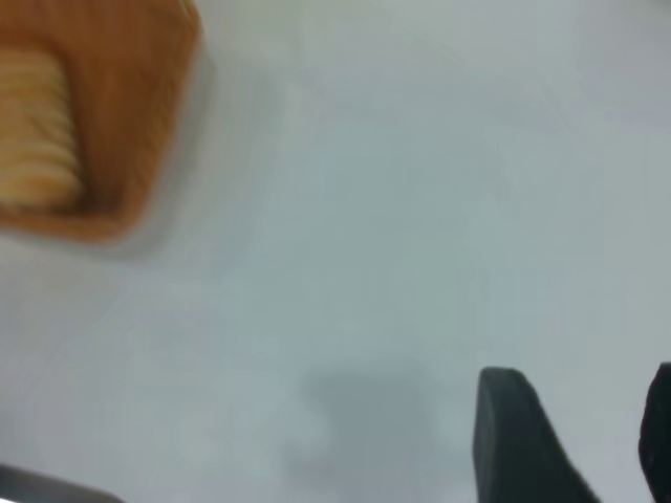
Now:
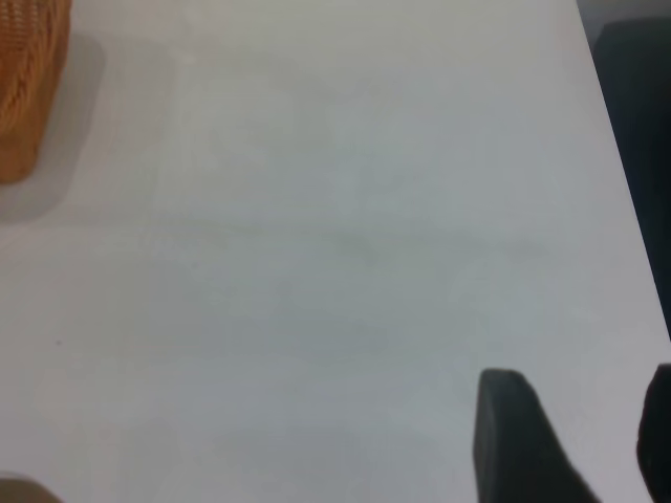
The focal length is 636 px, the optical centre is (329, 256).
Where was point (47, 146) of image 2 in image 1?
[156, 184]
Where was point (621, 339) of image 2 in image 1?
[613, 478]
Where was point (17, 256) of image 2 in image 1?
[120, 297]
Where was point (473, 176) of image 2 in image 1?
[536, 287]
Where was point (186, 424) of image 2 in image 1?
[235, 479]
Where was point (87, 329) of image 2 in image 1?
[170, 379]
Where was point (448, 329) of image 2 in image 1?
[466, 439]
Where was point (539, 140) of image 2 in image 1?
[613, 258]
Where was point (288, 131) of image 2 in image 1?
[375, 204]
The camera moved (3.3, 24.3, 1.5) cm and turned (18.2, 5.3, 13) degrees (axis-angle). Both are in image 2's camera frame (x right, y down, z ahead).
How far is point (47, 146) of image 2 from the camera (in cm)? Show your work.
In image 1: (156, 184)
Lens distortion: small
Corrected for the turn = (156, 184) rotated by (-18.2, -5.3, -13) degrees = (97, 438)
Parallax in y = 438 - 146 = 292 px
Pixels from centre = 438 - 256 = 182 px
Depth = (focal length * move down - pixels from centre * move ahead) / parallax = (636 * 24.3 - 182 * 1.5) / 292 = (15454.8 - 273) / 292 = 15181.8 / 292 = 52.0 cm
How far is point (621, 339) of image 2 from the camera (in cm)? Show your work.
In image 1: (613, 478)
Lens distortion: small
Corrected for the turn = (613, 478) rotated by (-18.2, -5.3, -13) degrees = (656, 646)
Parallax in y = 646 - 339 = 307 px
Pixels from centre = 646 - 256 = 390 px
Depth = (focal length * move down - pixels from centre * move ahead) / parallax = (636 * 24.3 - 390 * 1.5) / 307 = (15454.8 - 585) / 307 = 14869.8 / 307 = 48.4 cm
